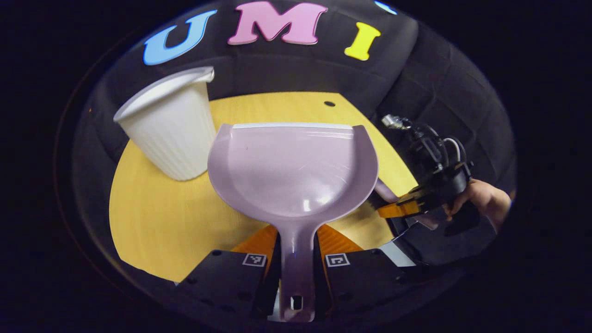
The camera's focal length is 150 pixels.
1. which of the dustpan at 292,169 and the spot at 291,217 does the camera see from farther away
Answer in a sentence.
When the dustpan at 292,169 and the spot at 291,217 are compared by camera distance, the farther is the dustpan at 292,169.
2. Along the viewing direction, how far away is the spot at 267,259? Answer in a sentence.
Relative to the camera, the spot at 267,259 sits at a depth of 7.5 cm.
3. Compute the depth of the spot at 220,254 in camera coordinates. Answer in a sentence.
From the viewpoint of this photo, the spot at 220,254 is 7.2 cm away.
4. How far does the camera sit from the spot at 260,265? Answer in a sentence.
The spot at 260,265 has a depth from the camera of 6.5 cm.
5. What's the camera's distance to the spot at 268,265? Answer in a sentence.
In camera coordinates, the spot at 268,265 has a depth of 7.2 cm.
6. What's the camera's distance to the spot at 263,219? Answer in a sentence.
From where the picture was taken, the spot at 263,219 is about 12.4 cm away.
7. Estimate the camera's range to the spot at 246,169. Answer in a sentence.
The distance between the lens and the spot at 246,169 is 15.9 cm.
